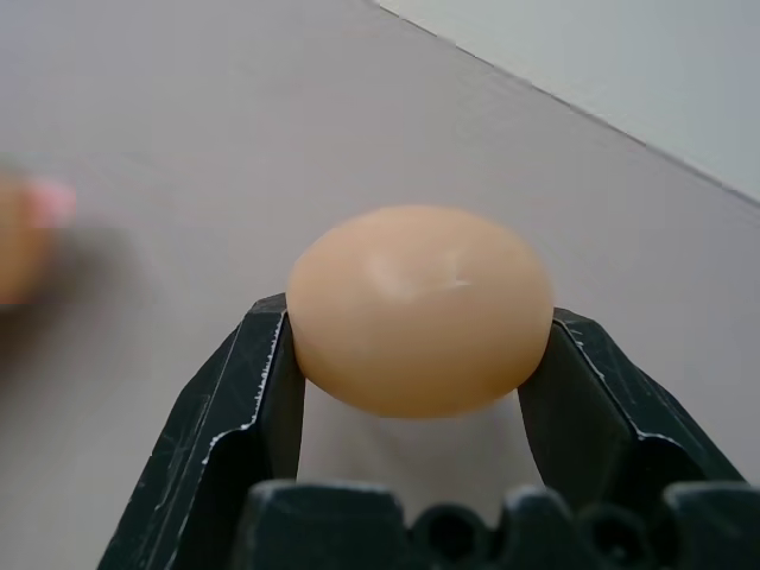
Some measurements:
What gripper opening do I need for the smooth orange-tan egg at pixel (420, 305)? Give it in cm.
4.4
